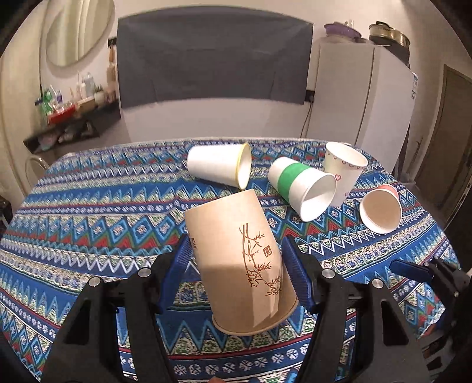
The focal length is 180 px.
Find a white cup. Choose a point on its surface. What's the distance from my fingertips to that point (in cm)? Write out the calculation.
Where the fingertips would meet: pixel (234, 239), depth ≈ 13.1 cm
White cup: pixel (223, 164), depth ≈ 25.7 cm
Forward = object depth − fingertip depth = 25.7 − 13.1 = 12.6 cm
Right of the fingertips ≈ -1.6 cm
Down from the fingertips ≈ -7.4 cm
Distance = √(forward² + right² + down²) = √(12.6² + (-1.6)² + (-7.4)²) = 14.7 cm
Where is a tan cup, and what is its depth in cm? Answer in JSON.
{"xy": [251, 295], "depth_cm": 9.1}
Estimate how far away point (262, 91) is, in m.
0.970
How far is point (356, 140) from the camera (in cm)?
74.3
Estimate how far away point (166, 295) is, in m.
0.069
